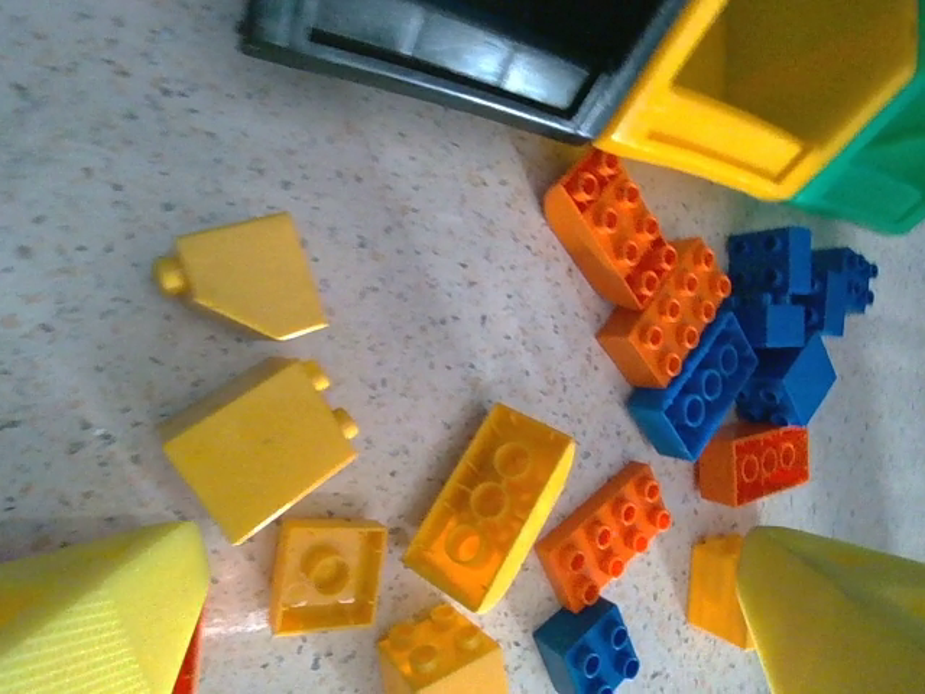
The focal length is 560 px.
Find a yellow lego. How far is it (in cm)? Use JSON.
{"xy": [265, 440], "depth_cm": 14.3}
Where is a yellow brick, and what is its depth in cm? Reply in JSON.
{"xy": [441, 654], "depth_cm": 18.1}
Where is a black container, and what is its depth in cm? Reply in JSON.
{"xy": [541, 65], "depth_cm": 17.6}
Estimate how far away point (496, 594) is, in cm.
18.1
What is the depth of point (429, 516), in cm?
19.2
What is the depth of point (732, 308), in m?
0.270
